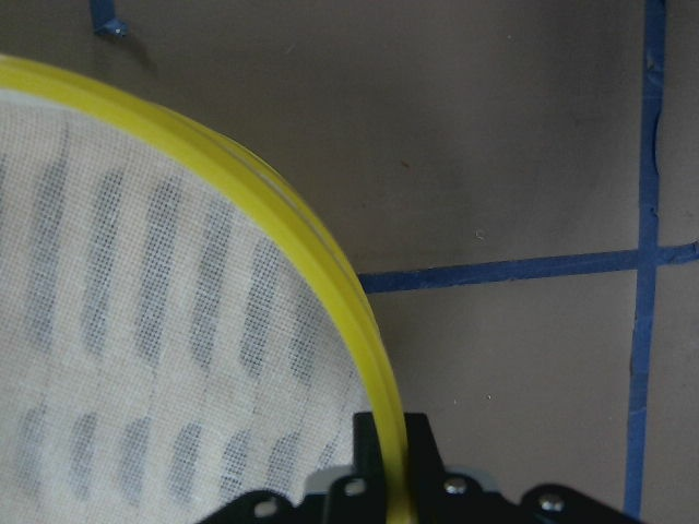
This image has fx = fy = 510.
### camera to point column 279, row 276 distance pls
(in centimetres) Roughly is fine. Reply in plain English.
It's about 15 centimeters away.

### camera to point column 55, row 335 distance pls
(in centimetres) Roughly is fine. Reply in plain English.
It's about 15 centimeters away.

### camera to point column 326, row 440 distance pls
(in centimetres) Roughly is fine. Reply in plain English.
It's about 16 centimeters away.

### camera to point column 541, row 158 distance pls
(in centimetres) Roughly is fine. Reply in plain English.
It's about 24 centimeters away.

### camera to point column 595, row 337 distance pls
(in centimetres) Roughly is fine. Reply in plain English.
It's about 26 centimeters away.

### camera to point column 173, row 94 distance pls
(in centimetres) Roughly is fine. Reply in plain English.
It's about 22 centimeters away.

